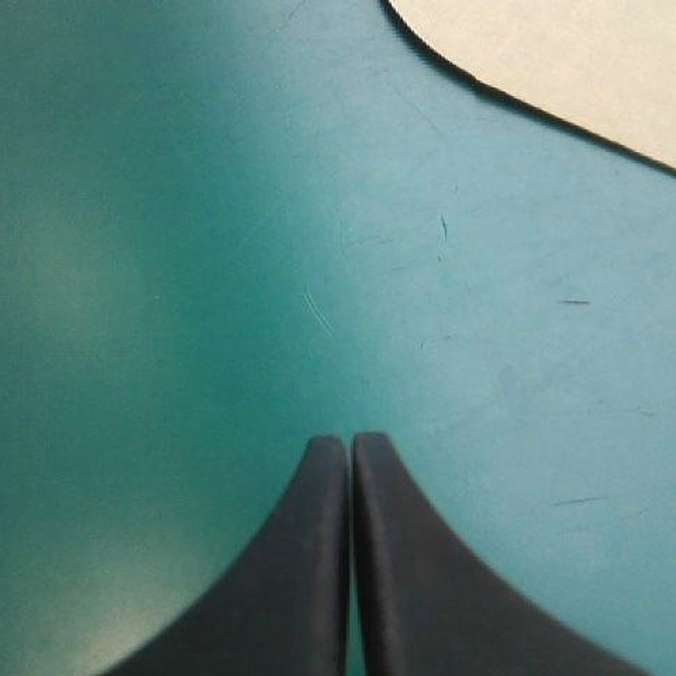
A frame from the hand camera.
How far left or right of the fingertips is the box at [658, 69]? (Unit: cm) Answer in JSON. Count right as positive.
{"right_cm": 11.8}

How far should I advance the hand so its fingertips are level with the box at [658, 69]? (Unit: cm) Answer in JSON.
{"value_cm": 17.4}

